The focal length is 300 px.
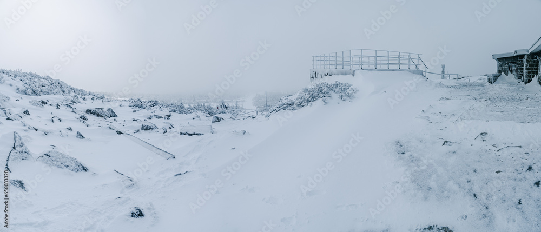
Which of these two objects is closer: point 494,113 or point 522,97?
point 494,113

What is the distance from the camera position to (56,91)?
15883mm

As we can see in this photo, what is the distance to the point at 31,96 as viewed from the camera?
510 inches

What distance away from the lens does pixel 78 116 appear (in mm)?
11703

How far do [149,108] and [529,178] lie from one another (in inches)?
636

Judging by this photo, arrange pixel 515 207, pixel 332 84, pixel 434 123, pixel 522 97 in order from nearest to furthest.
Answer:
pixel 515 207
pixel 434 123
pixel 522 97
pixel 332 84

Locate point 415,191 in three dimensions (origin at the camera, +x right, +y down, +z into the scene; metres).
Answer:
(2.80, 1.45, 5.86)

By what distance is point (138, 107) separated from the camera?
16469 millimetres

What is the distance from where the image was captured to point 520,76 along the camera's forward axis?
68.2ft

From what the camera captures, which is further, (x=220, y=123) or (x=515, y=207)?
(x=220, y=123)

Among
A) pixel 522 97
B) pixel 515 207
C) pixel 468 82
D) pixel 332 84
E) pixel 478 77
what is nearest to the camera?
pixel 515 207

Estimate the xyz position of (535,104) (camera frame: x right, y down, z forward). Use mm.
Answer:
(8494, -364, 9727)

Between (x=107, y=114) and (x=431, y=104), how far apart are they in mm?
13117

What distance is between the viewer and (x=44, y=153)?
705 centimetres

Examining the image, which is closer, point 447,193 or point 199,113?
point 447,193

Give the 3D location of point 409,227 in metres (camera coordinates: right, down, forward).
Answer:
(2.42, 1.95, 5.29)

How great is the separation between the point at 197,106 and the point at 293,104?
9.69m

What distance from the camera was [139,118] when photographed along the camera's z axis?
45.7 feet

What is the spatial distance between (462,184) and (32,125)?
11.0 metres

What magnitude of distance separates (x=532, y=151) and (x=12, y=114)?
1331cm

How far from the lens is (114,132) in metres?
10.9

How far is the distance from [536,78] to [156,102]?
2181 cm

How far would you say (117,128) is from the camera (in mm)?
11500
